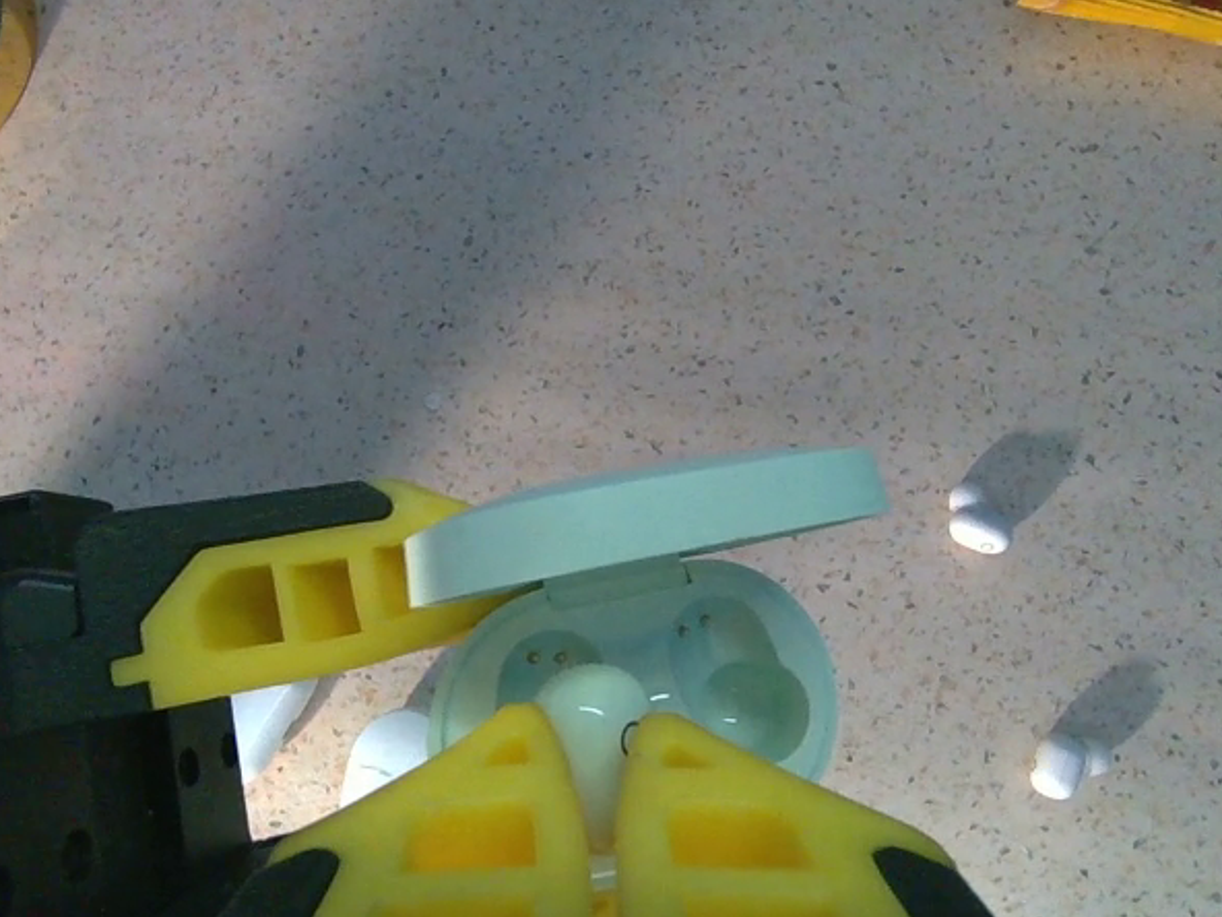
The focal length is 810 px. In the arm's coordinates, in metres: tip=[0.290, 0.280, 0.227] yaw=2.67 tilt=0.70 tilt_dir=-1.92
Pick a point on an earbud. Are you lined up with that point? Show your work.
Earbud: pixel (589, 709)
Spot straight below the gripper: (663, 691)
Gap right in the picture ≈ 0.000 m
Gap up in the picture ≈ 0.007 m (measured parallel to the ground, though from here the point appears below the landing spot)
Picture right, in the arm's axes = (cos(yaw), sin(yaw)) = (cos(2.67), sin(2.67)) = (-0.891, 0.454)
Picture up, in the arm's axes = (-sin(yaw), cos(yaw)) = (-0.454, -0.891)
Move = gap right * picture right + gap up * picture up = 0.000 * (-0.891, 0.454) + 0.007 * (-0.454, -0.891) = (-0.003, -0.006) m
New position = tip + move = (0.290, 0.280) + (-0.003, -0.006) = (0.287, 0.274) m
Distance to move = sqrt((-0.003)^2 + (-0.006)^2) = 0.007 m
Lined up (within 0.02 m)? 0.007 < 0.02, so yes
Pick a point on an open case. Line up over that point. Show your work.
Open case: pixel (770, 682)
Spot straight below the gripper: (663, 691)
Gap right in the picture ≈ 0.022 m
Gap up in the picture ≈ 0.008 m
Picture right, in the arm's axes = (cos(yaw), sin(yaw)) = (cos(2.67), sin(2.67)) = (-0.891, 0.454)
Picture up, in the arm's axes = (-sin(yaw), cos(yaw)) = (-0.454, -0.891)
Move = gap right * picture right + gap up * picture up = 0.022 * (-0.891, 0.454) + 0.008 * (-0.454, -0.891) = (-0.023, 0.003) m
New position = tip + move = (0.290, 0.280) + (-0.023, 0.003) = (0.267, 0.283) m
Distance to move = sqrt((-0.023)^2 + 0.003^2) = 0.023 m
Lined up to begin with (within 0.02 m)? 0.023 >= 0.02, so no
